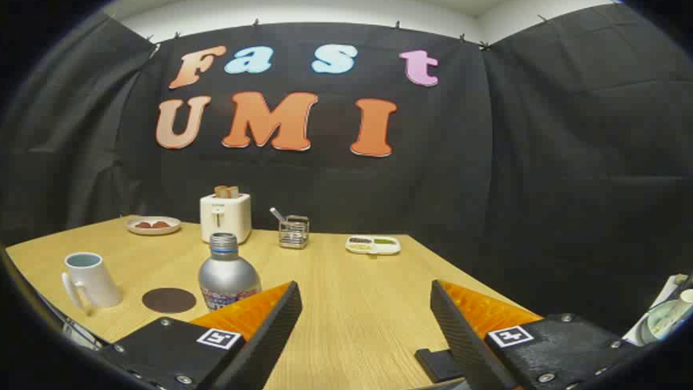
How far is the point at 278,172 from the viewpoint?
3.148ft

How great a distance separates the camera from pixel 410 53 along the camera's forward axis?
928 millimetres

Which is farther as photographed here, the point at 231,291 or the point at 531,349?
the point at 231,291

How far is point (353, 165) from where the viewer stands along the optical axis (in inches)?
37.42

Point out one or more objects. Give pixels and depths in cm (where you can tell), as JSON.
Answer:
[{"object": "wire holder", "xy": [293, 232]}, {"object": "wooden table", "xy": [352, 329], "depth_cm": 33.0}, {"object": "bottle", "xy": [229, 272], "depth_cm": 22.2}, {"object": "divided dish", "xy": [373, 245], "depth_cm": 78.3}, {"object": "dark round coaster", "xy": [168, 300], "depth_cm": 31.6}, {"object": "white cup", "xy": [91, 281]}]

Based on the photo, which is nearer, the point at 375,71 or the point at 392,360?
the point at 392,360

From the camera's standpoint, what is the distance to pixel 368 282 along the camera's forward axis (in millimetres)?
534

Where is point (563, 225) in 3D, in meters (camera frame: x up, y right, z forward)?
(-0.120, 0.692, 0.590)

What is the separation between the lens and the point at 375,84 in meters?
0.937

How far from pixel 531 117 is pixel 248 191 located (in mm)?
1141

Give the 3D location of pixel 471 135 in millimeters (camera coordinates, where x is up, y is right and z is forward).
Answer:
(276, 505, 919)

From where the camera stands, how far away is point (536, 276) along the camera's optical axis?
657 millimetres

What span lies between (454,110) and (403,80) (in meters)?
0.251

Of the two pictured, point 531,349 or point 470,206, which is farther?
point 470,206

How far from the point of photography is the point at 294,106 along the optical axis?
0.947m

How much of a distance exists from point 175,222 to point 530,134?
4.593ft

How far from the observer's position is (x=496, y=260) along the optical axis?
85.0 cm

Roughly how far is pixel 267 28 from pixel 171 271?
1200mm
